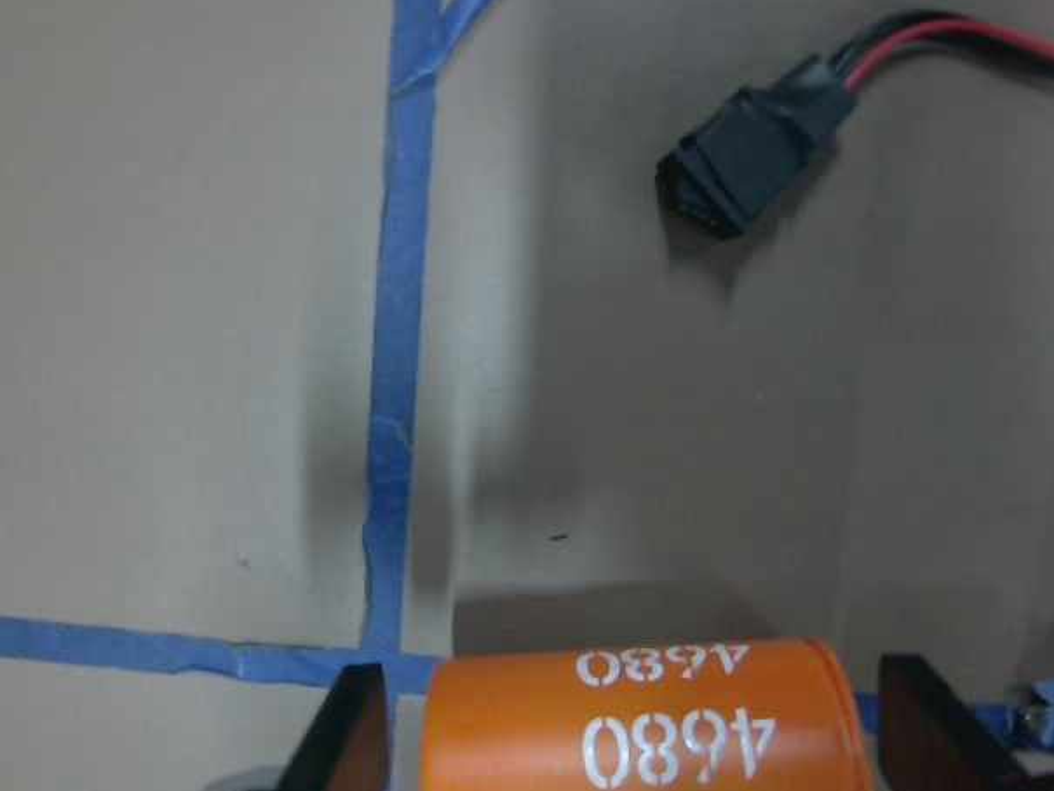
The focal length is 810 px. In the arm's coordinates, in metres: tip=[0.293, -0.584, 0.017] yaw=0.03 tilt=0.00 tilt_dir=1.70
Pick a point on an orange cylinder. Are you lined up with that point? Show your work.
Orange cylinder: pixel (636, 699)
Where the gripper would land: (625, 678)
Gap right in the picture ≈ 0.001 m
Gap up in the picture ≈ 0.000 m
Picture right, in the arm's axes = (cos(yaw), sin(yaw)) = (cos(0.03), sin(0.03)) = (1.000, 0.030)
Picture up, in the arm's axes = (-sin(yaw), cos(yaw)) = (-0.030, 1.000)
Move = gap right × picture right + gap up × picture up = 0.001 × (1.000, 0.030) + 0.000 × (-0.030, 1.000) = (0.001, 0.000) m
New position = tip + move = (0.293, -0.584) + (0.001, 0.000) = (0.294, -0.584) m
Distance to move = √(0.001² + 0.000²) = 0.001 m
Lined up (within 0.02 m)? 0.001 < 0.02, so yes
